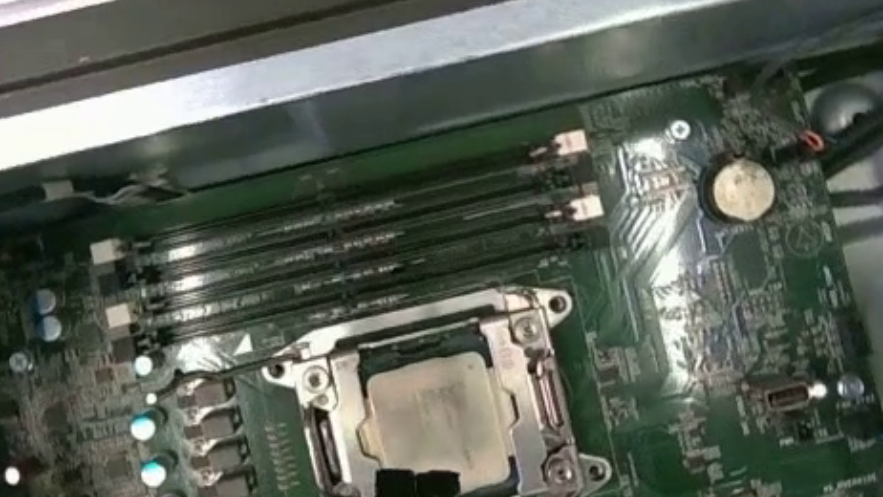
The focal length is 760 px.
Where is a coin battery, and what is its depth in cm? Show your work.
Location: (738, 192)
Endpoints: (698, 189), (775, 189)
Size in pixels = 775 - 698 = 77 px
Actual size: about 2.3 cm
Distance = focal length * actual size / size in pixels = 760 * 2.3 / 77 = 22.7 cm
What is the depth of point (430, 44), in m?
0.101
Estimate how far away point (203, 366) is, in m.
0.248
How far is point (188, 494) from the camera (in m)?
0.247
